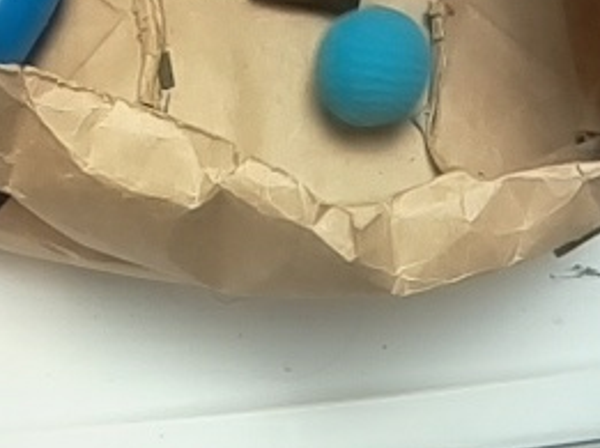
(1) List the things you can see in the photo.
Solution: A crumpled brown paper bag, a blue ball, part of another blue object, some dark pieces at the edges and a white surface.
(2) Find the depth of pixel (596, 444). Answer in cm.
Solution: around 28.1 centimeters
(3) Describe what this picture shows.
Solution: An open, crumpled brown paper bag sits on a white surface with a round blue ball and part of another blue object in view.
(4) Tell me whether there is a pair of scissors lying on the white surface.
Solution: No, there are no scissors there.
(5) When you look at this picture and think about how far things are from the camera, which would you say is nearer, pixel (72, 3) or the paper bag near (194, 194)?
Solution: the paper bag near (194, 194)
